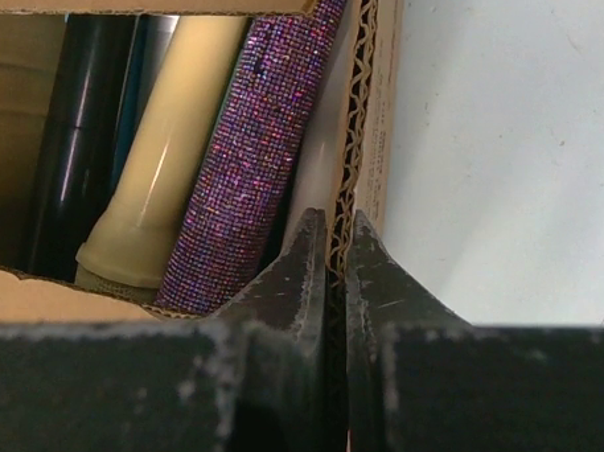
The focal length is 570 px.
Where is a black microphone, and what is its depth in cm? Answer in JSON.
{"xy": [78, 148], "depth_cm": 29.8}
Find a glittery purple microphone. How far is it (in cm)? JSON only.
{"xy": [257, 156], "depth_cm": 25.1}
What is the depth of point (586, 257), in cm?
29.4
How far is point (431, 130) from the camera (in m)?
0.315
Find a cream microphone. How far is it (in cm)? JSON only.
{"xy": [163, 142], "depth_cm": 26.9}
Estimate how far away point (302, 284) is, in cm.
9.4
